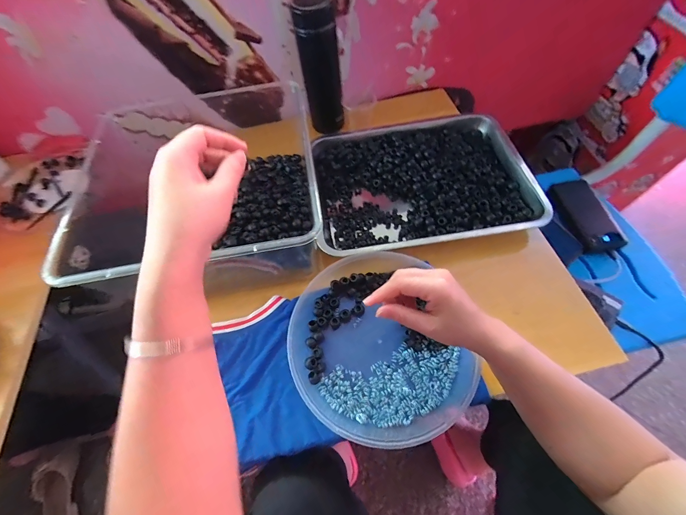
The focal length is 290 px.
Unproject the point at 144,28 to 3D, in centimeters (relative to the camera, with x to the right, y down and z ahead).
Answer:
(-34.3, -39.4, 50.6)

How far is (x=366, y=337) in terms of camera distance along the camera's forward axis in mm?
394

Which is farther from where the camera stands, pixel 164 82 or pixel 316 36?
pixel 164 82

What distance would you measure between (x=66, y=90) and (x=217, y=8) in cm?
33.0

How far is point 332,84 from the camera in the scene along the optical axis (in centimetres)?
57.6

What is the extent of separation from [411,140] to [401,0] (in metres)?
0.271

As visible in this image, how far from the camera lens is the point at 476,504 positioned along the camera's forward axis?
746 millimetres

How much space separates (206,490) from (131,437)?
6.2 centimetres

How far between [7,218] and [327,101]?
61.5 cm

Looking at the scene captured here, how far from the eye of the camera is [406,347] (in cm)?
38.2

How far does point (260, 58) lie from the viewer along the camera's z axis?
57.3 cm

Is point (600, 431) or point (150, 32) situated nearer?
point (600, 431)

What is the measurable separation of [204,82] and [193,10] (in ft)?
0.379

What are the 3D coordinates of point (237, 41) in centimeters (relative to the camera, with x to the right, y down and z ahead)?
(-19.4, -39.6, 53.8)

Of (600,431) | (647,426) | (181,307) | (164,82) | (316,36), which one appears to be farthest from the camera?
(647,426)

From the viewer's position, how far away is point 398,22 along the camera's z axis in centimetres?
59.7

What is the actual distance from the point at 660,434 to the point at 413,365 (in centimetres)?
116.8

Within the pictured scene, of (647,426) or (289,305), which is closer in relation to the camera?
(289,305)

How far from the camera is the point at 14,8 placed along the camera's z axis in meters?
0.454

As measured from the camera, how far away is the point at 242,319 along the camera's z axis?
416 millimetres

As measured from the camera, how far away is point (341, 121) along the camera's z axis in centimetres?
62.9

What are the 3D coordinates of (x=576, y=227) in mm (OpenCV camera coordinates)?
(455, -59, 573)

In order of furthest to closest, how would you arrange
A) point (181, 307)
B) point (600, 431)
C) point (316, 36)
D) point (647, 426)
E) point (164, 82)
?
1. point (647, 426)
2. point (164, 82)
3. point (316, 36)
4. point (600, 431)
5. point (181, 307)
